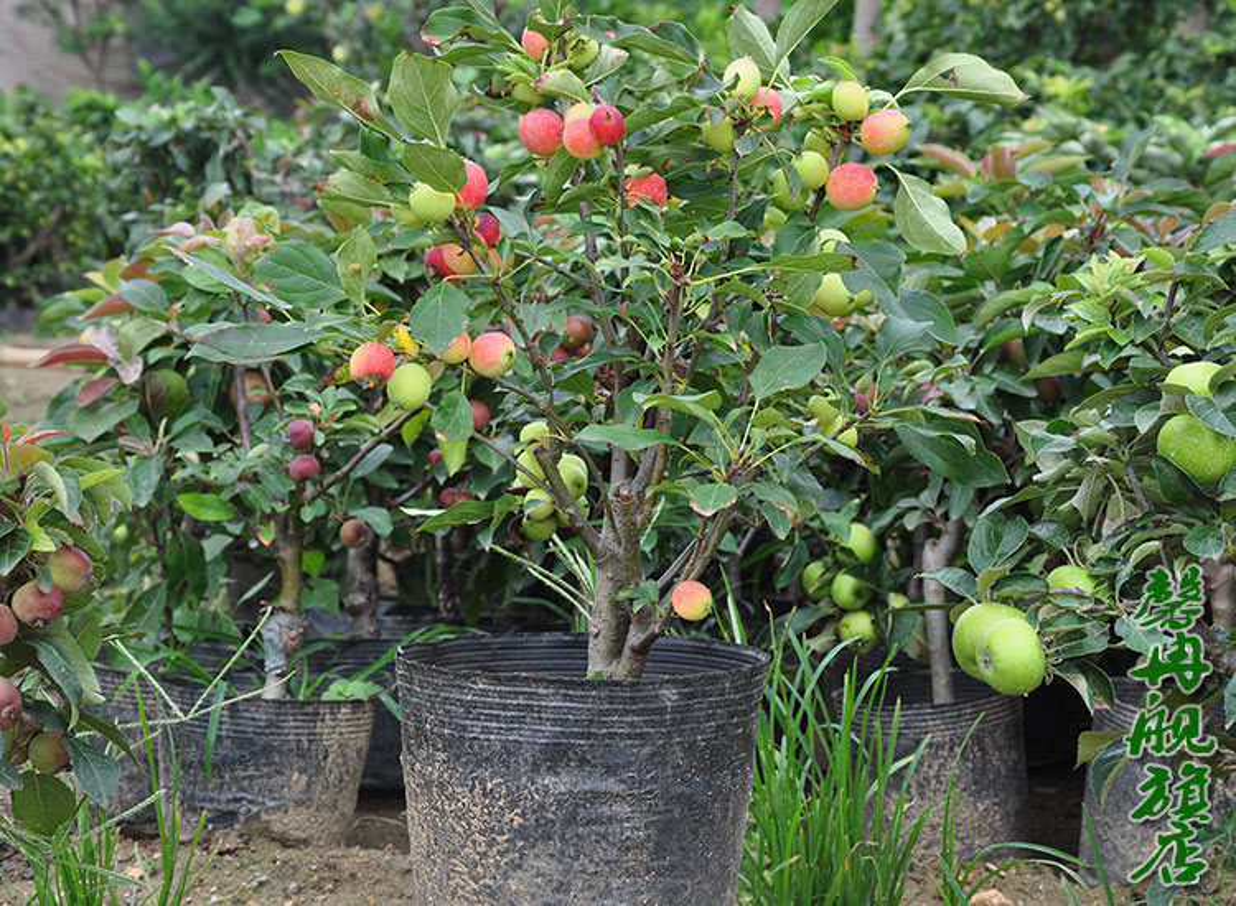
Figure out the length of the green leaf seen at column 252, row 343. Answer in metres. I'd put the green leaf seen at column 252, row 343 at 0.103 metres.
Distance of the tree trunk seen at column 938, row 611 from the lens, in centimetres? Roughly 188.9 centimetres from the viewpoint.
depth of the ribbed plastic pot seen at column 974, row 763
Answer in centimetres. It's roughly 187.5 centimetres from the lens.
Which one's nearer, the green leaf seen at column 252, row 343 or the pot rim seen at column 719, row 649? Should be the green leaf.
